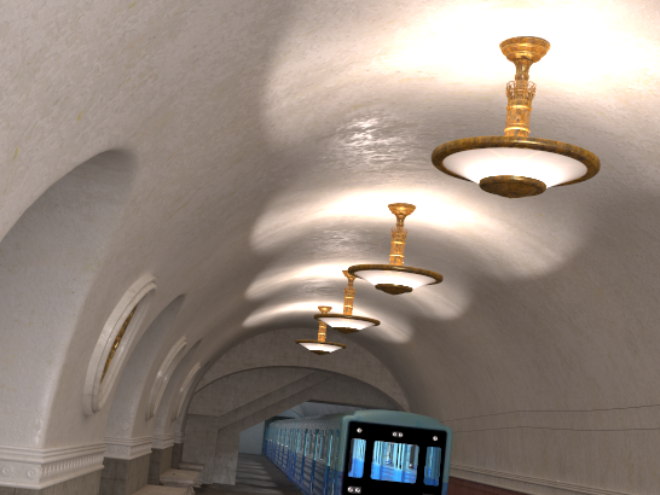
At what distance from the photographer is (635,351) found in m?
10.9

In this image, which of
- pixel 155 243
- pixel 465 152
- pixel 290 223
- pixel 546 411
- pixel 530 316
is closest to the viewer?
pixel 465 152

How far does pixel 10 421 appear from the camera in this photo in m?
6.72

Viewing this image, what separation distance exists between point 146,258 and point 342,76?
2.17 meters

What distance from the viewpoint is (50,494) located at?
715cm

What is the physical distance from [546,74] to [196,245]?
3674 mm

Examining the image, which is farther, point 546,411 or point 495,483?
point 495,483

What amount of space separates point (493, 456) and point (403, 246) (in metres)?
7.54

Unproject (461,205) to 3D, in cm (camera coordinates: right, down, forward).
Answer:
(133, -42, 1104)

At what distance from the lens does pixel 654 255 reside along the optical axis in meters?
9.29

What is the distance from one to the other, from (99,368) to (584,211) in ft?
14.7

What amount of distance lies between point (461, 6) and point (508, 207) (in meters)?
4.62

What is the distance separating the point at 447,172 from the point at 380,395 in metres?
21.6

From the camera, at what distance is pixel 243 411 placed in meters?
26.8

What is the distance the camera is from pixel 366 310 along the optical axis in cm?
2028

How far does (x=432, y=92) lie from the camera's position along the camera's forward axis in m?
7.66

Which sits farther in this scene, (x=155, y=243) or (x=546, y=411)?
(x=546, y=411)

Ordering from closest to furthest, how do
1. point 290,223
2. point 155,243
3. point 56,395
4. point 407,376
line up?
point 56,395
point 155,243
point 290,223
point 407,376

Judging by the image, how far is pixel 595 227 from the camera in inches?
384

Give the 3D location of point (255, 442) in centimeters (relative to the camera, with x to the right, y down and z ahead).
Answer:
(-438, 1149, 6239)

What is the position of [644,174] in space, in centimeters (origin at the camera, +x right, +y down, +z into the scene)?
(236, -54, 821)

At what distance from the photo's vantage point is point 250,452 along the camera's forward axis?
62.2 m

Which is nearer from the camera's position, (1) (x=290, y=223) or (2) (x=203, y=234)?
(2) (x=203, y=234)
